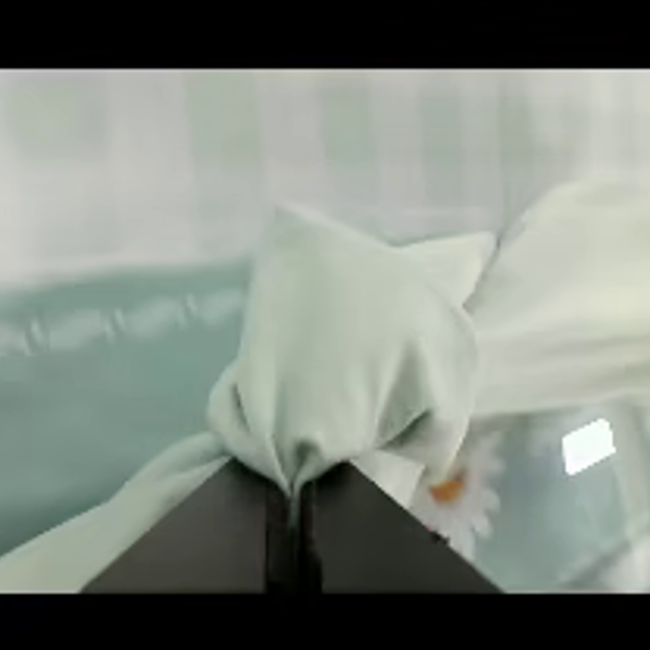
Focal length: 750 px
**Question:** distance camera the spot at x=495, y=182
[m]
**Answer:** roughly 0.489 metres

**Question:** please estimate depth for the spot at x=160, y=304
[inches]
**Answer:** roughly 12.7 inches

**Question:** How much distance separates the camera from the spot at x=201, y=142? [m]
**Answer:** roughly 0.334 metres

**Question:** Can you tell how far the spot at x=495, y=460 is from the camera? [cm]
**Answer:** roughly 49.7 centimetres

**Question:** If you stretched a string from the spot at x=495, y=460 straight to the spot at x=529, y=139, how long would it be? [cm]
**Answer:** roughly 21.8 centimetres

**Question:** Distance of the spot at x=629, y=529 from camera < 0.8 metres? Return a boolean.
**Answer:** true

